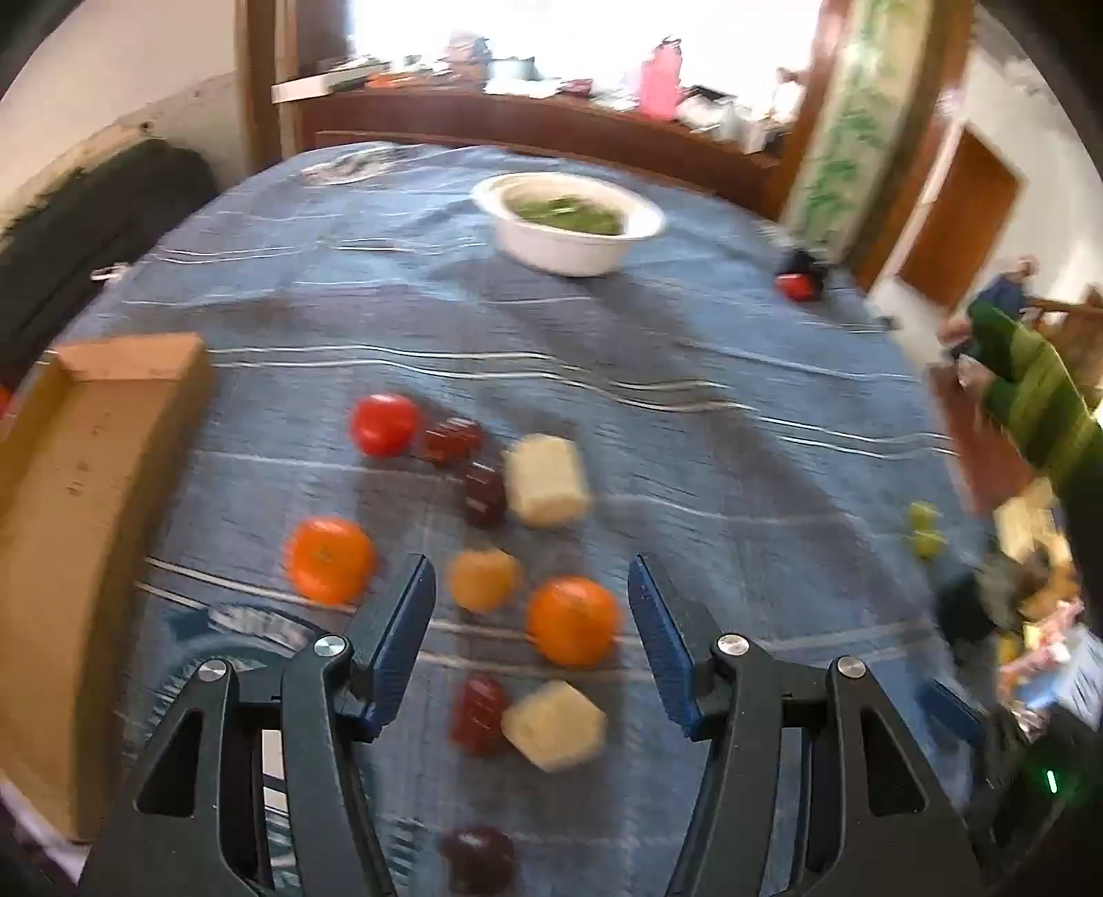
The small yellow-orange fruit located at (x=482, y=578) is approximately 3.1 cm in width.
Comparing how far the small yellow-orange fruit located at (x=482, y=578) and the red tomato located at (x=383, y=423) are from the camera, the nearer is the small yellow-orange fruit.
